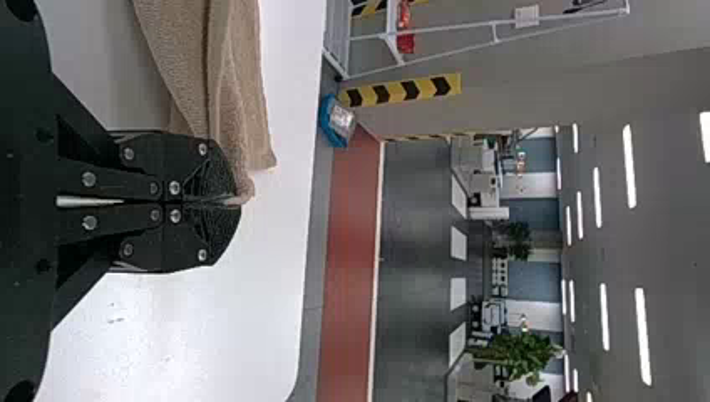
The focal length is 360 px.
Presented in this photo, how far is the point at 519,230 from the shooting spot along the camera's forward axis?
1320.2 centimetres

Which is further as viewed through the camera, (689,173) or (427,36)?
(689,173)

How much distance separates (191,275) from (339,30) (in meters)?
2.258

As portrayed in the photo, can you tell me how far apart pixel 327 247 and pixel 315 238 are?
0.537 feet

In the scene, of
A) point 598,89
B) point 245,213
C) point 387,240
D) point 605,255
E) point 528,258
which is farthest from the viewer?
point 528,258

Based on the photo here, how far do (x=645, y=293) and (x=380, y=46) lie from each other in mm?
5067

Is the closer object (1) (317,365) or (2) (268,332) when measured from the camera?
(2) (268,332)

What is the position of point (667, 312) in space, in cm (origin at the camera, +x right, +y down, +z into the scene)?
(357.5, 131.7, 420.0)

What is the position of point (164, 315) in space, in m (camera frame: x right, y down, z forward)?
(-0.173, 0.103, 0.320)

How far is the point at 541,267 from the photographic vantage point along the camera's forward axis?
13.085 m

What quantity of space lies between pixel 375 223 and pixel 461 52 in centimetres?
149.9

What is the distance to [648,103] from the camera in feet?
7.072

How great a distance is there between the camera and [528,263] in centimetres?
1324.5

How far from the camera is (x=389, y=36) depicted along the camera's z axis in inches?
75.97

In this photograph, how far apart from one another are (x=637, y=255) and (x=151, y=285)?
647.0cm

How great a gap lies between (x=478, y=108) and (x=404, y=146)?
1.592 metres

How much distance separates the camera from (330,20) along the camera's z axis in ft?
7.166

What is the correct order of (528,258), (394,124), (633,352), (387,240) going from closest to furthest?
(394,124), (387,240), (633,352), (528,258)

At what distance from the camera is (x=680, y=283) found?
387.3cm

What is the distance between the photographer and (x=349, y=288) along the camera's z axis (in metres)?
2.565

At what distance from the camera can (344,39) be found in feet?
7.752

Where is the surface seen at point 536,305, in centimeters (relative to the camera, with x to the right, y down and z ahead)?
(629.6, 379.8, 1291.9)

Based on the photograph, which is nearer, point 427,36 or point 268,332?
point 268,332
